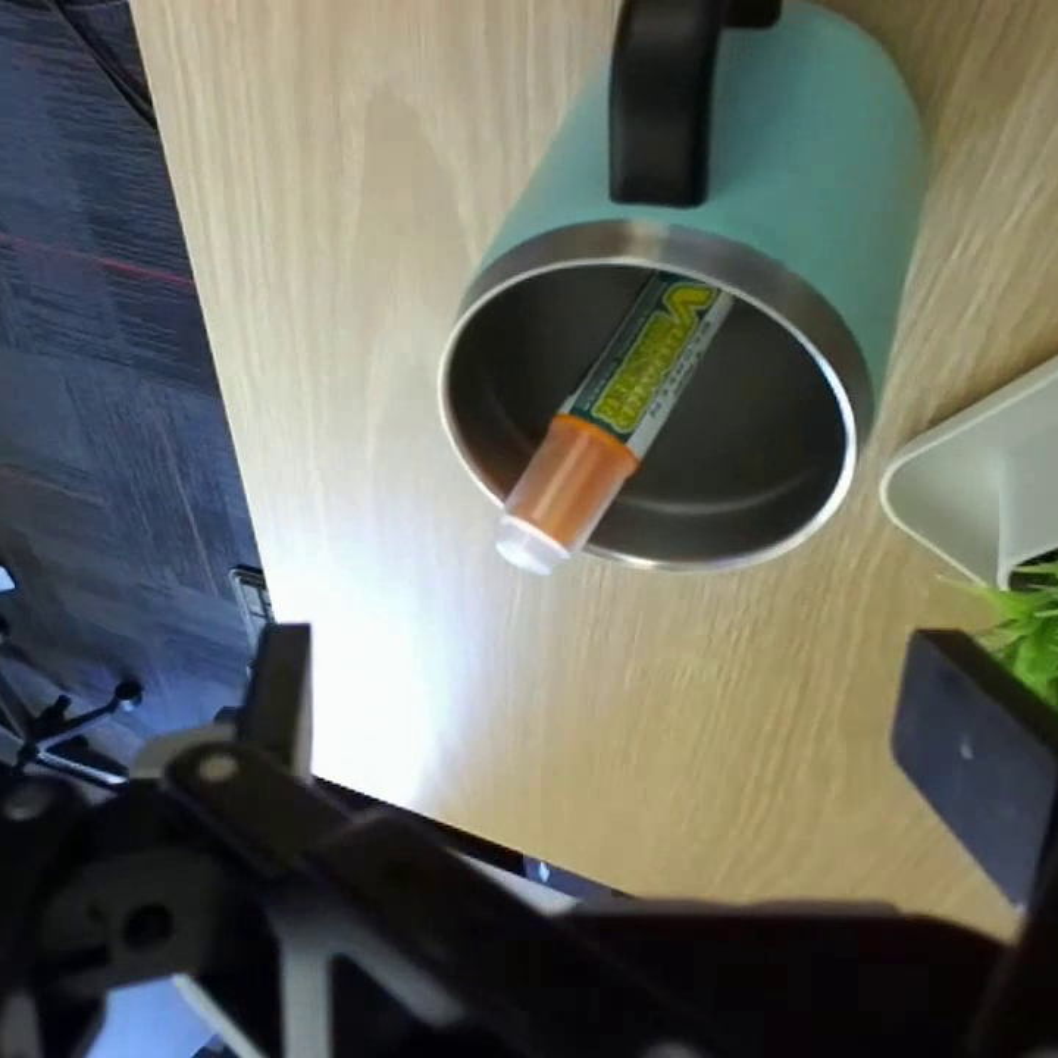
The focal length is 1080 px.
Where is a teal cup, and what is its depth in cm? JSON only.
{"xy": [728, 174], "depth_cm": 19.8}
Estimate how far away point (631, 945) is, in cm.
8.8
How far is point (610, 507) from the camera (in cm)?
26.1
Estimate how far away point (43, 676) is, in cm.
287.9
